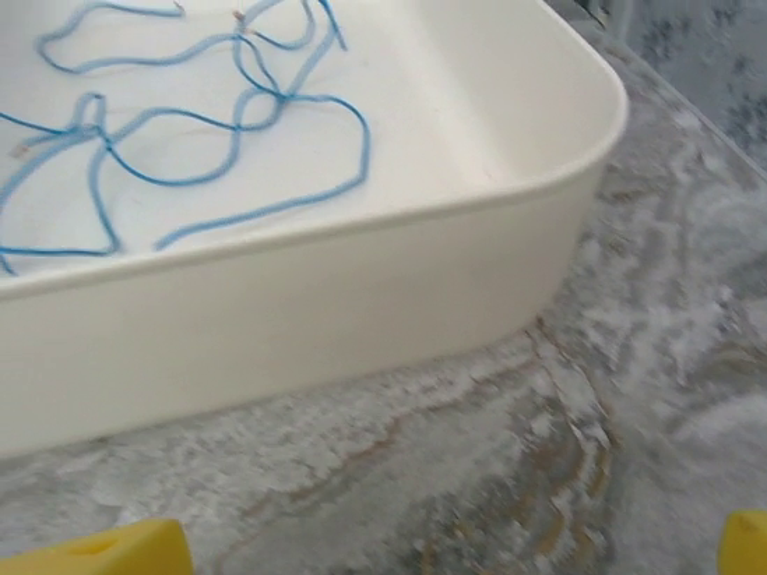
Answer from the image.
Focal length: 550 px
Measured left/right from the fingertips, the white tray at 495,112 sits 2.0 cm right.
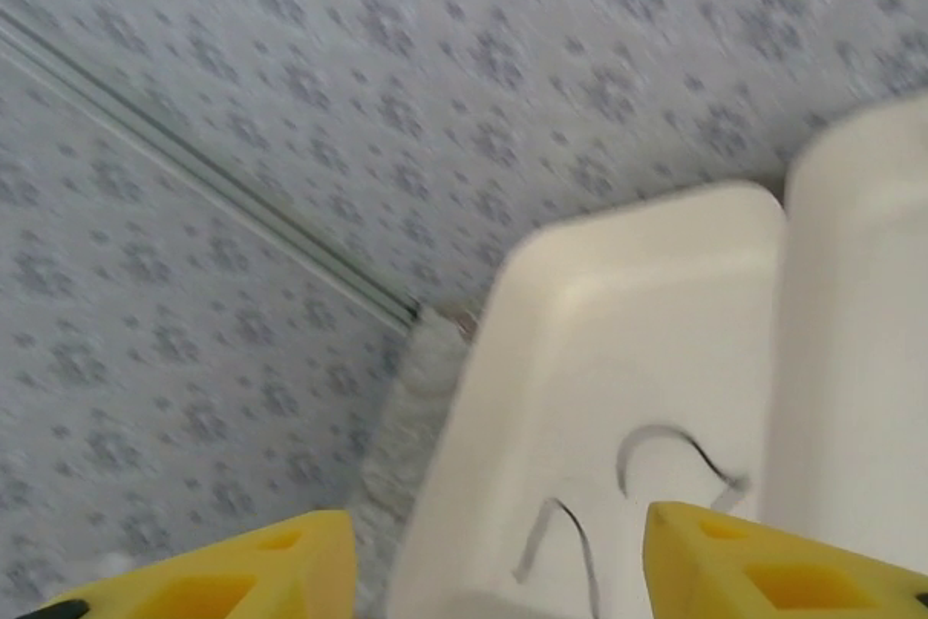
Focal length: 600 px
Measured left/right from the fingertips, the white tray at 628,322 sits 12.0 cm right.
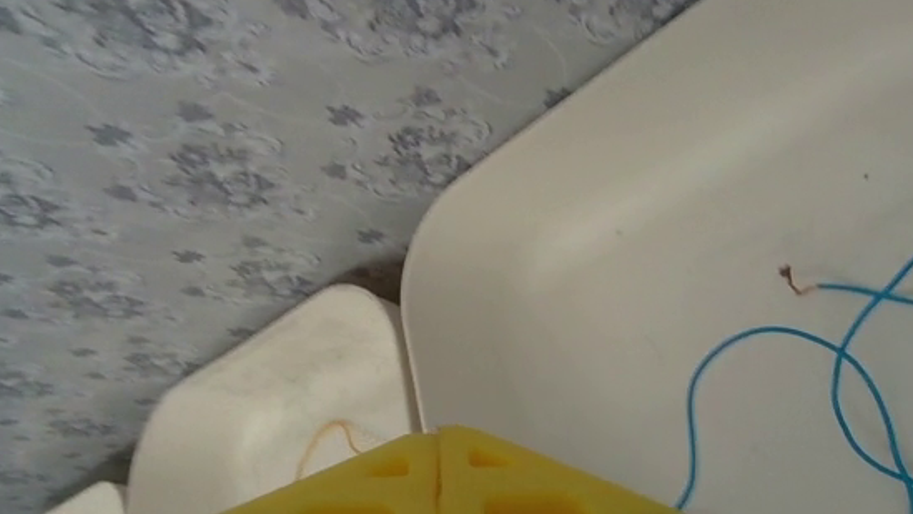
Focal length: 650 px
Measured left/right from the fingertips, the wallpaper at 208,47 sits 7.4 cm left.
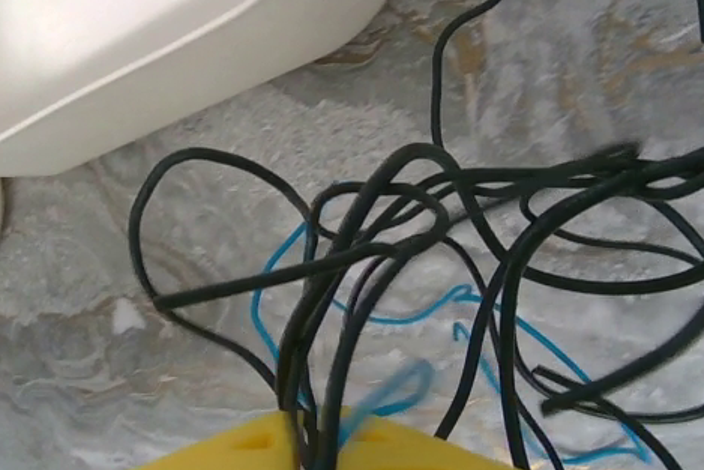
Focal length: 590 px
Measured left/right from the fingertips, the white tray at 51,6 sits 13.5 cm left.
